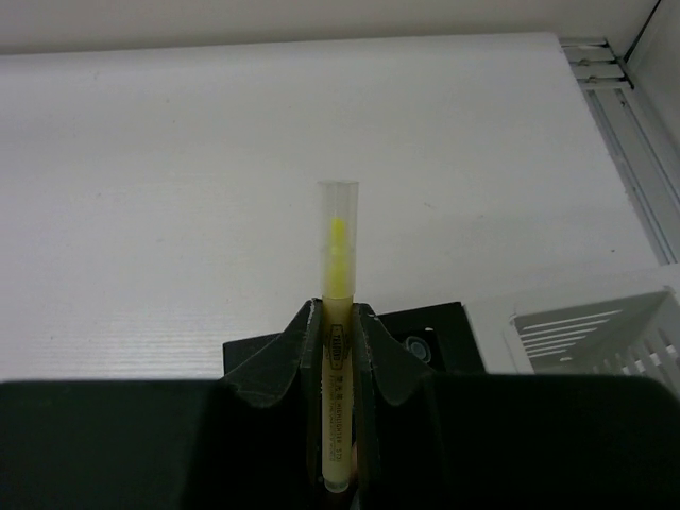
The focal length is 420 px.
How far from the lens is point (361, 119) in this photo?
0.42 metres

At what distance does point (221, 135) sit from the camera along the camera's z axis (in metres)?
0.42

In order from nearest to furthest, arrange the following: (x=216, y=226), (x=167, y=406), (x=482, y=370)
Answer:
(x=167, y=406) < (x=482, y=370) < (x=216, y=226)

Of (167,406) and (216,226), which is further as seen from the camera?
(216,226)

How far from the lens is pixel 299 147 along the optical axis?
406mm

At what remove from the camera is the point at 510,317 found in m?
0.18

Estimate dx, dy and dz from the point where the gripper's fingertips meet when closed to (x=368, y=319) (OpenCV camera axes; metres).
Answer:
(0.009, -0.002, -0.027)

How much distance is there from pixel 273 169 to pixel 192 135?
0.10 m

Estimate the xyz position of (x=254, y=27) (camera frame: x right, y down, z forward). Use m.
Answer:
(-0.094, -0.260, 0.478)

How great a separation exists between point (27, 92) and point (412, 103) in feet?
1.39

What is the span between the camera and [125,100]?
44.8cm

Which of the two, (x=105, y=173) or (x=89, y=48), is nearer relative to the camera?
(x=105, y=173)

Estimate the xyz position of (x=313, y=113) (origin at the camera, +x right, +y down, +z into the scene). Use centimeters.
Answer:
(-2.3, -14.3, 42.7)

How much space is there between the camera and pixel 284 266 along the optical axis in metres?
0.34

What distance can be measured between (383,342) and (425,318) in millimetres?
84

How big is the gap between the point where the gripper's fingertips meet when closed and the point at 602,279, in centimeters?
12.6

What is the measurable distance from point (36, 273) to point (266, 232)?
7.69 inches

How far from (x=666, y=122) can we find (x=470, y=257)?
29.1 cm

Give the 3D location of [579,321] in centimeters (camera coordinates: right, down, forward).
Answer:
(11.9, 3.3, 20.3)

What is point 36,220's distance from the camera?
0.38m

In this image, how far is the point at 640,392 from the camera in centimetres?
3.2

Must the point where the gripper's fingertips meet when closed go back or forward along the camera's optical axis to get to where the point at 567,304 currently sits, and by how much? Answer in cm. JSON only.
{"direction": "forward", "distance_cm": 3.3}

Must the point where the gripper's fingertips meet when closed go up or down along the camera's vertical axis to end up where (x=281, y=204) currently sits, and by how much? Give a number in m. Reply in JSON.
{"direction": "up", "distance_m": 0.064}

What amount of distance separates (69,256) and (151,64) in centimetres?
25.1

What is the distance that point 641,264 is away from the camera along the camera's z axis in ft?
1.09

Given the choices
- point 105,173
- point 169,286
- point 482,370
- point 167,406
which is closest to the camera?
point 167,406

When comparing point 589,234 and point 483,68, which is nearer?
point 589,234
